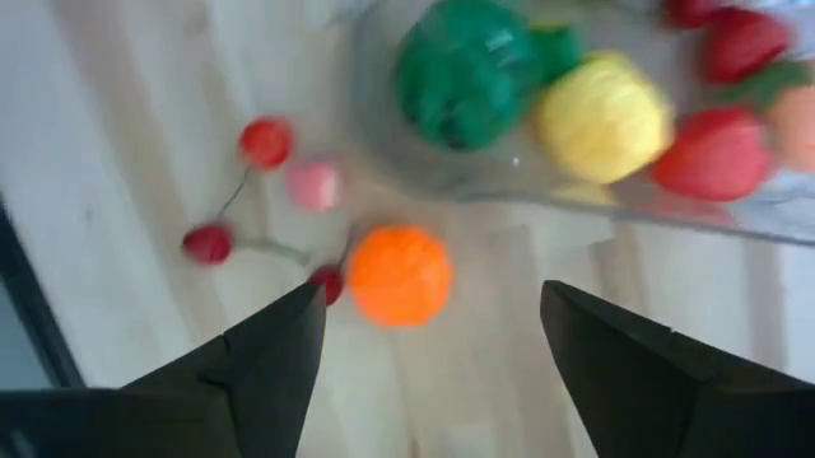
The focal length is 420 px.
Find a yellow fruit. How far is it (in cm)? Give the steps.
Pixel: (600, 117)
Edges: (564, 75), (641, 167)
Apparent size = √((641 − 564)² + (167 − 75)²) = 120 px
Real size ≈ 5.0 cm
Distance from the camera = focal length × real size ÷ apparent size = 420 × 5.0 ÷ 120 = 17.5 cm
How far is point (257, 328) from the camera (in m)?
0.077
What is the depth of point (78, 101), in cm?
21.0
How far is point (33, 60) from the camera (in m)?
0.206
